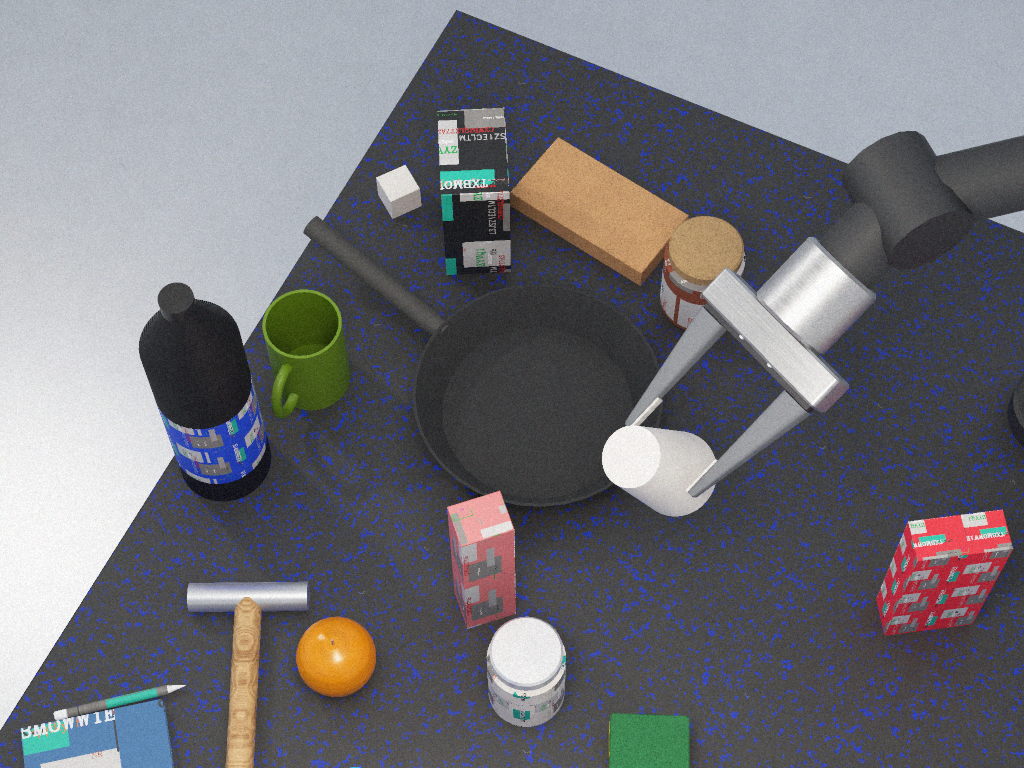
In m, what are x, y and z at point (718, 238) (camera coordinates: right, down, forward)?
(0.198, -0.140, 1.929)

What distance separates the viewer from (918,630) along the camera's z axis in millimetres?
1850

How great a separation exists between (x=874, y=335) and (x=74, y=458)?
3.867 ft

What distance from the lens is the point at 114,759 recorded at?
1788 mm

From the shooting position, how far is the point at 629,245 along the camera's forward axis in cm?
201.8

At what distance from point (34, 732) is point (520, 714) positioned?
43.6cm

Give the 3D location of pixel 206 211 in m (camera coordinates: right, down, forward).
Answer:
(-0.436, -0.246, 2.867)

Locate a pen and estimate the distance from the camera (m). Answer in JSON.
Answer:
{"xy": [115, 701], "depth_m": 1.818}

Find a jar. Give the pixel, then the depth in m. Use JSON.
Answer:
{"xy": [526, 671], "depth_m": 1.722}

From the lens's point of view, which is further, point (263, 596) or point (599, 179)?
point (599, 179)

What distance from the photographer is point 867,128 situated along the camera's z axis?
292.5cm

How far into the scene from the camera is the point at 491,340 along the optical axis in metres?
1.994

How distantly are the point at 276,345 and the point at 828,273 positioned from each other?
24.21 inches

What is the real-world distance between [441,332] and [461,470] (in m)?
0.141

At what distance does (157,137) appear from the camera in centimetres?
292.7

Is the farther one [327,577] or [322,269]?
[322,269]

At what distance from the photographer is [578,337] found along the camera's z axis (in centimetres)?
199.5

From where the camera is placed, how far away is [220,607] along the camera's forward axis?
1849 millimetres

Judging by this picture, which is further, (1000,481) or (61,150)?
(61,150)
